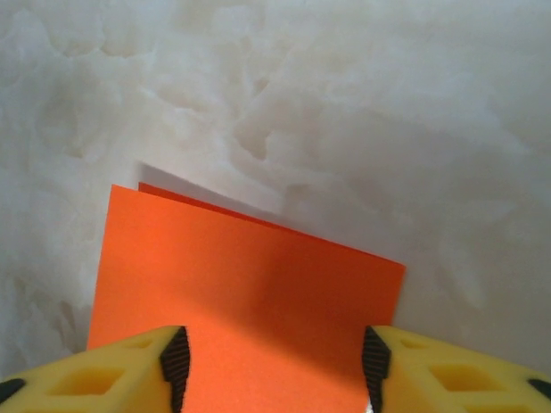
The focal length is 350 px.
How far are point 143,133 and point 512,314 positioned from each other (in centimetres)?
12.7

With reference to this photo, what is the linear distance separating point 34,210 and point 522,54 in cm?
19.2

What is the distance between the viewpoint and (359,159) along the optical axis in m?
0.10

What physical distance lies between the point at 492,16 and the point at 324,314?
8.5 cm

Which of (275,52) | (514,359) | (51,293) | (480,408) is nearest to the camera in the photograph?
(480,408)

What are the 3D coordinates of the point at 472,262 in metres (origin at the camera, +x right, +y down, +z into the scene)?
(0.048, 0.014, 0.085)

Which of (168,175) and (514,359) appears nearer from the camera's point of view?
(514,359)

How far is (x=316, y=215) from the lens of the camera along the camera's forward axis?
102mm

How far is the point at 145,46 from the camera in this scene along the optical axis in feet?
0.42

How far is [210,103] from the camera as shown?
0.385 feet

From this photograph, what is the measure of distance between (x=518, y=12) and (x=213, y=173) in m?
0.09

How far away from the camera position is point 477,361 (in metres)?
0.07

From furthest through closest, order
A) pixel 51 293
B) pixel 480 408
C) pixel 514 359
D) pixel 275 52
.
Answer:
pixel 51 293
pixel 275 52
pixel 514 359
pixel 480 408

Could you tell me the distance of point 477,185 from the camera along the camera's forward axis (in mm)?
84

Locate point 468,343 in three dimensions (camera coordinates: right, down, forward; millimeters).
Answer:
(48, 34, 85)

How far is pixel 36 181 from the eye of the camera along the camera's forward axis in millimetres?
161

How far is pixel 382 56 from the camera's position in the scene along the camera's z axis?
0.305 feet

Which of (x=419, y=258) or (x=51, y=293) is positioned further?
(x=51, y=293)

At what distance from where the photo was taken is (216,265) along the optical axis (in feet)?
0.36

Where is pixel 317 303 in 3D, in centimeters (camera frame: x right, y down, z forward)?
(1.2, 2.7, 9.9)

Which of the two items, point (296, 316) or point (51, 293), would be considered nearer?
point (296, 316)

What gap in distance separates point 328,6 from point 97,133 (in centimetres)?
10.1

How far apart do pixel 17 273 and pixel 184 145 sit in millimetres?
119
